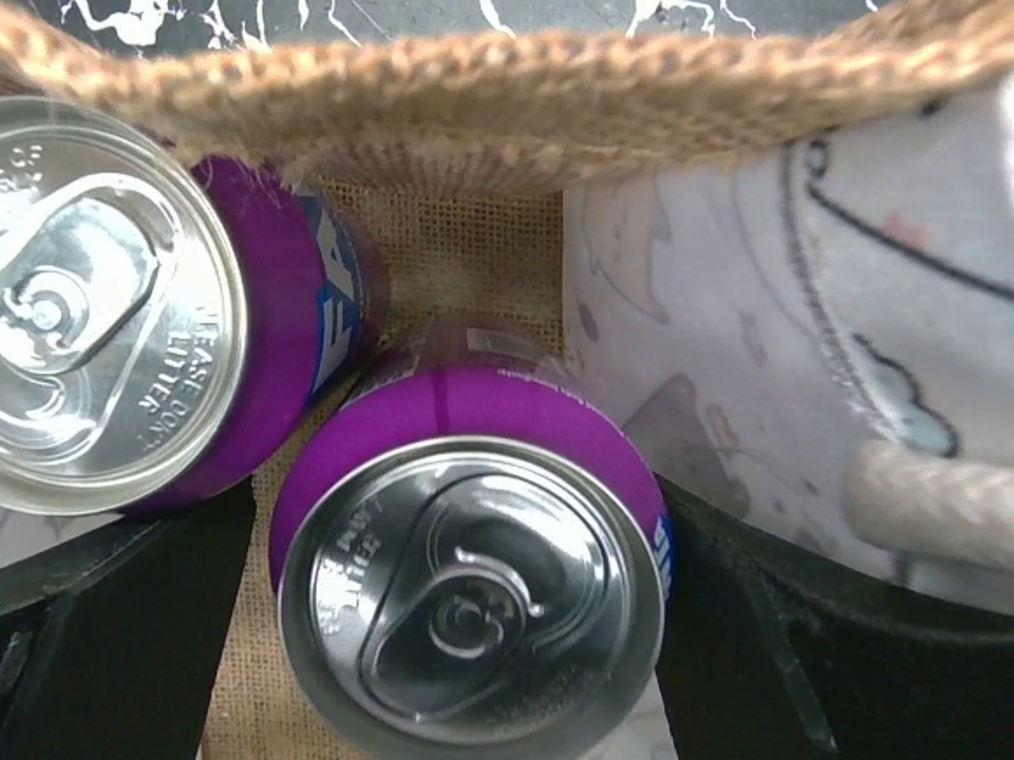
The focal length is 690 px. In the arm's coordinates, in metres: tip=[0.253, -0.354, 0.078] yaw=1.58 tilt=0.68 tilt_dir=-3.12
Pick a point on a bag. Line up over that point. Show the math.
Bag: pixel (479, 248)
Spot straight below the gripper: (433, 481)
Gap right in the image ≈ 0.011 m
Gap up in the image ≈ 0.051 m
Image right, in the arm's axes = (cos(yaw), sin(yaw)) = (cos(1.58), sin(1.58)) = (-0.009, 1.000)
Image up, in the arm's axes = (-sin(yaw), cos(yaw)) = (-1.000, -0.009)
Move = gap right * image right + gap up * image up = 0.011 * (-0.009, 1.000) + 0.051 * (-1.000, -0.009) = (-0.051, 0.011) m
Target = tip + move = (0.253, -0.354) + (-0.051, 0.011) = (0.202, -0.343) m
Distance to move = sqrt((-0.051)^2 + 0.011^2) = 0.052 m
Lined up to begin with (within 0.02 m)? 0.052 >= 0.02, so no
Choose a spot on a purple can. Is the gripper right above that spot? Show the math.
Purple can: pixel (472, 545)
Spot straight below the gripper: (433, 481)
Gap right in the image ≈ 0.007 m
Gap up in the image ≈ 0.011 m (as if seen from straight overhead; perspective puts the point's pixel below the landing spot)
Image right, in the arm's axes = (cos(yaw), sin(yaw)) = (cos(1.58), sin(1.58)) = (-0.009, 1.000)
Image up, in the arm's axes = (-sin(yaw), cos(yaw)) = (-1.000, -0.009)
Move = gap right * image right + gap up * image up = 0.007 * (-0.009, 1.000) + 0.011 * (-1.000, -0.009) = (-0.011, 0.007) m
Target = tip + move = (0.253, -0.354) + (-0.011, 0.007) = (0.242, -0.347) m
Distance to move = sqrt((-0.011)^2 + 0.007^2) = 0.013 m
Lined up (within 0.02 m)? 0.013 < 0.02, so yes
